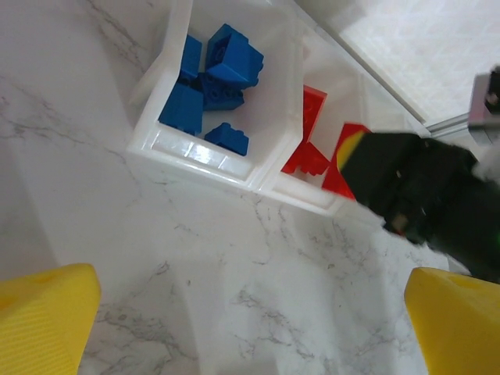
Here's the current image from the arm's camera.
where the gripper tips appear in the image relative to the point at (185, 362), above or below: above
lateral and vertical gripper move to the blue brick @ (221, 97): left: 3cm and up: 0cm
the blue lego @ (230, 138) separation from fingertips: 20cm
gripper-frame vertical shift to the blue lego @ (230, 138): down: 3cm
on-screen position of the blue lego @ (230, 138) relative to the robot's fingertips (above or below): above
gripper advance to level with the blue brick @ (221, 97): 23cm
